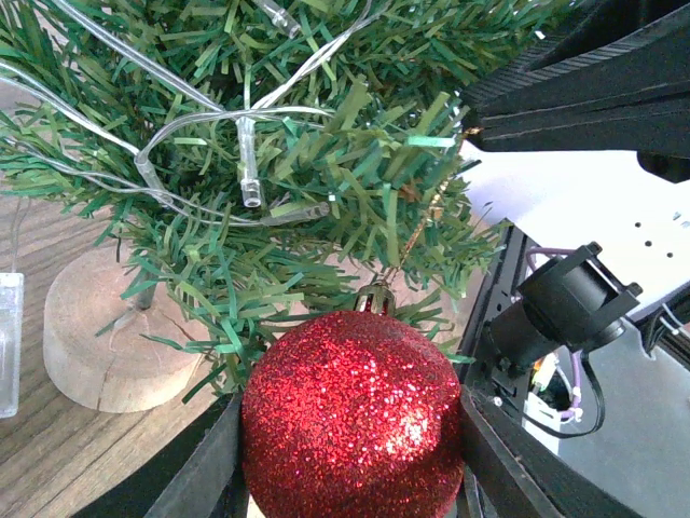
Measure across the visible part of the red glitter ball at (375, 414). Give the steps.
Real size ≈ 4.0 cm
Endpoints: (242, 414), (459, 414)
Size in the image = 459 − 242 = 217 px
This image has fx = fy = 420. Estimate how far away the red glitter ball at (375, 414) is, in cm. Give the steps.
Depth = focal length × real size / size in the image = 420 × 4.0 / 217 = 7.7 cm
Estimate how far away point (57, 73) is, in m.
0.146
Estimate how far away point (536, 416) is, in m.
0.439
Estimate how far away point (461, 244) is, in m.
0.156
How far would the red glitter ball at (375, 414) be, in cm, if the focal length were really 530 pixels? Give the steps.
Depth = focal length × real size / size in the image = 530 × 4.0 / 217 = 9.8 cm
